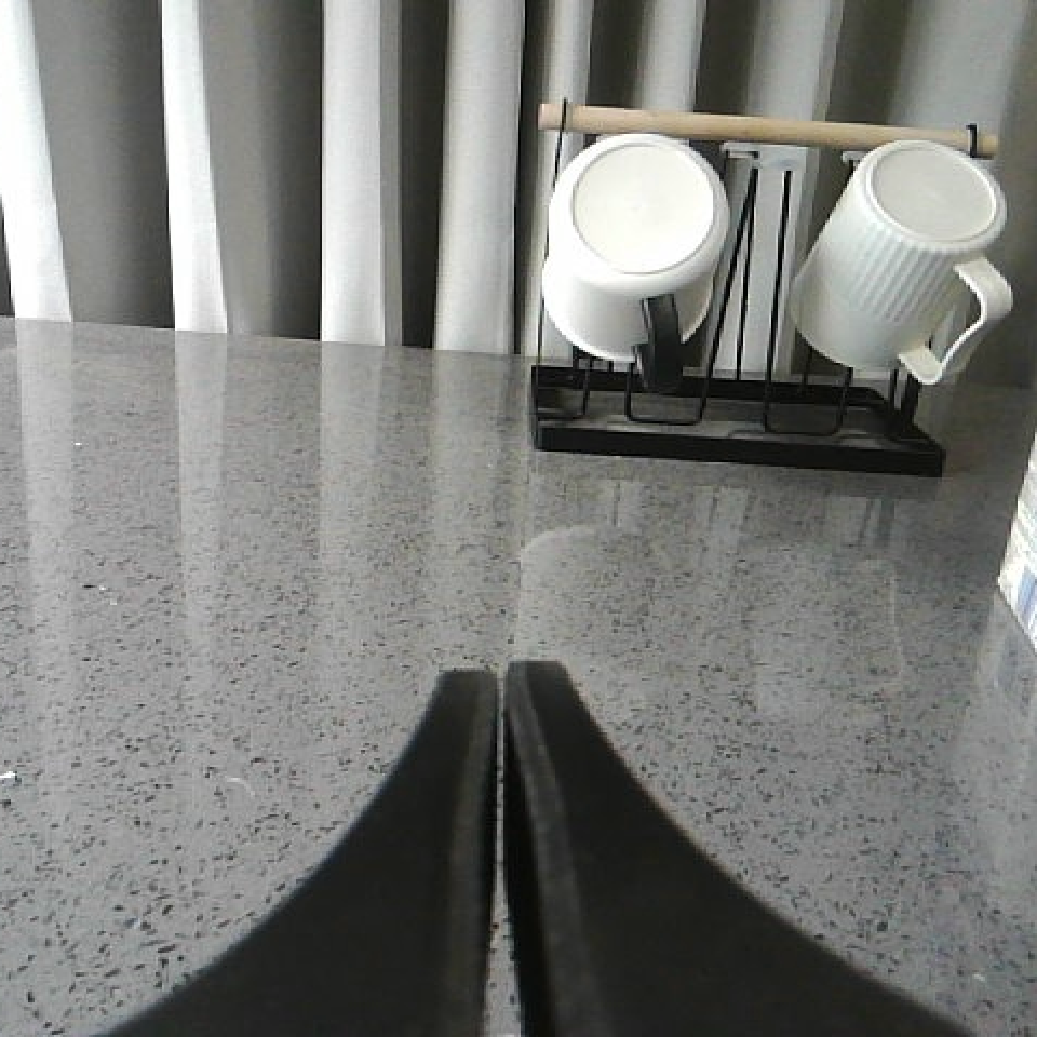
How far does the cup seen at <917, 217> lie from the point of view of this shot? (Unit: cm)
roughly 51.2 cm
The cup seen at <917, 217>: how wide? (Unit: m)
roughly 0.098 m
